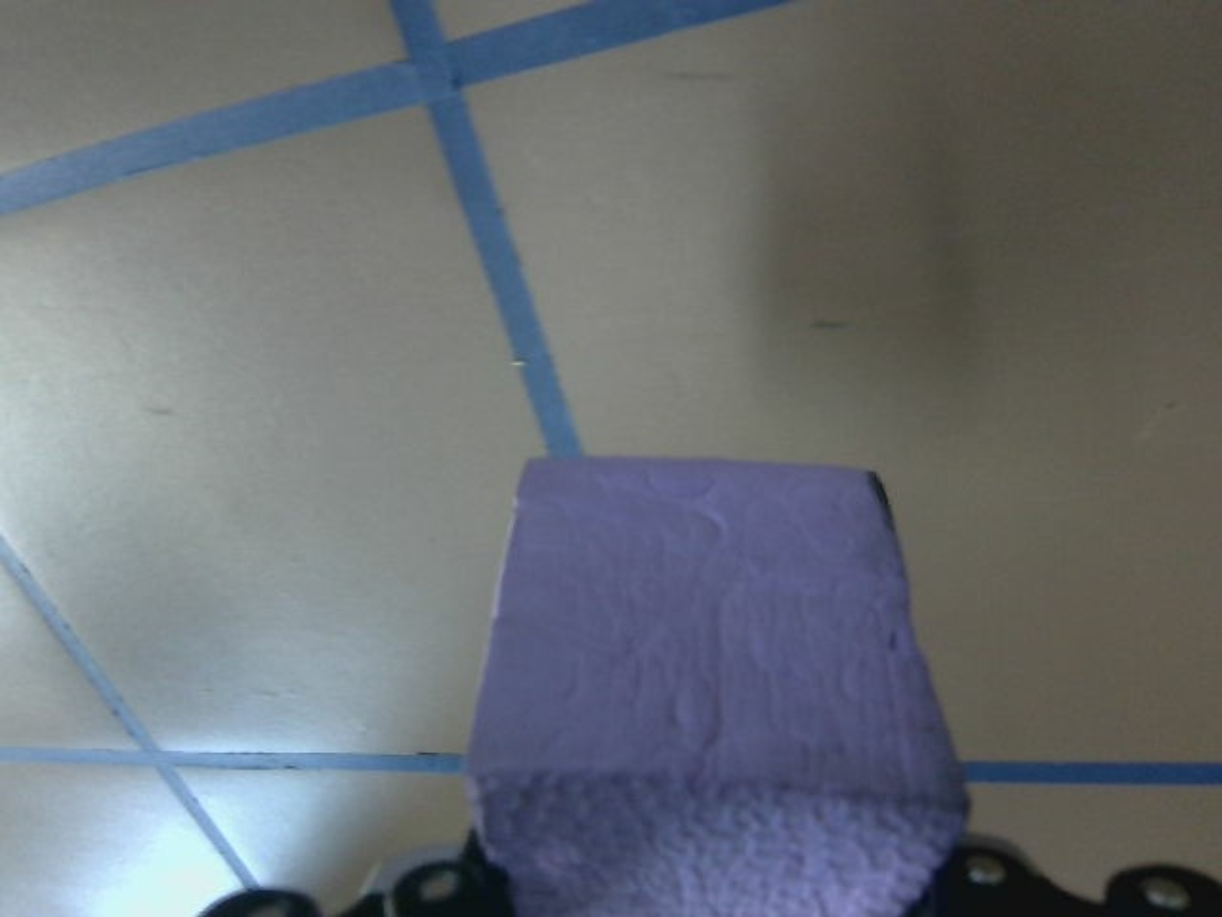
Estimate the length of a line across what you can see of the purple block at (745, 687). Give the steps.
True size ≈ 5.4 cm
Edge pixels: (482, 687), (930, 687)
Size in the image = 930 - 482 = 448 px
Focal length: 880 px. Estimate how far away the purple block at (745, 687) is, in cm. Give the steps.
Depth = focal length × true size / size in the image = 880 × 5.4 / 448 = 10.6 cm
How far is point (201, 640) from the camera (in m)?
0.34
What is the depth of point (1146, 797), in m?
0.27
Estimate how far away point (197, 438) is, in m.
0.28
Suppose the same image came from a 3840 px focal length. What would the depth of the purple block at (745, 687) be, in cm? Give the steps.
Depth = focal length × true size / size in the image = 3840 × 5.4 / 448 = 46.3 cm
